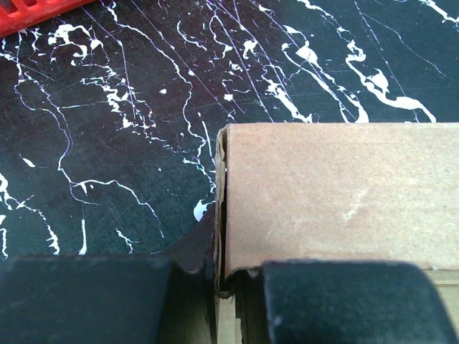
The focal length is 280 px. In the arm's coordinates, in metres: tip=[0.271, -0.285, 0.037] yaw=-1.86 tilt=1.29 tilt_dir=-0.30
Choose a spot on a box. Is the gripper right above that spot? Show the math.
Box: pixel (308, 191)
Going straight down, the gripper lands at: (226, 210)
Offset right in the picture ≈ 0.019 m
Offset up in the picture ≈ -0.016 m (measured parallel to the ground, though from here the point appears above the landing spot)
Picture right, in the arm's axes = (cos(yaw), sin(yaw)) = (cos(-1.86), sin(-1.86)) = (-0.285, -0.958)
Picture up, in the arm's axes = (-sin(yaw), cos(yaw)) = (0.958, -0.285)
Move = offset right × picture right + offset up × picture up = 0.019 × (-0.285, -0.958) + (-0.016) × (0.958, -0.285) = (-0.021, -0.014) m
New position = tip + move = (0.271, -0.285) + (-0.021, -0.014) = (0.250, -0.299) m
Distance to move = √((-0.021)² + (-0.014)²) = 0.025 m
Lined up (within 0.02 m)? 0.025 ≥ 0.02, so no
